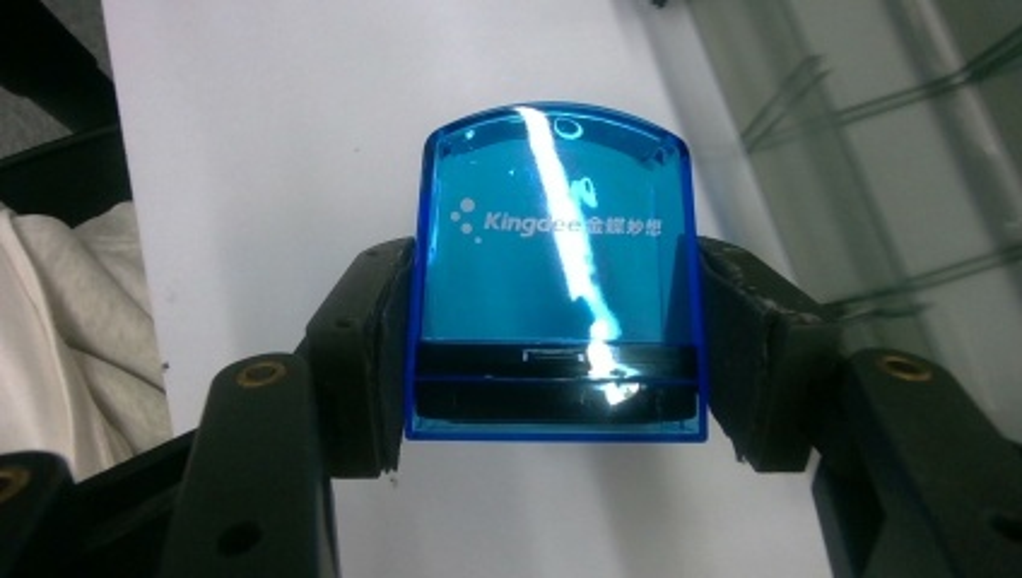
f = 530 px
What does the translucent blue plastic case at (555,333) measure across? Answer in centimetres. Around 4.3 cm, I'd say.
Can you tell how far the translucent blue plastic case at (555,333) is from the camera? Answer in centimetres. Depth: 7.9 cm.
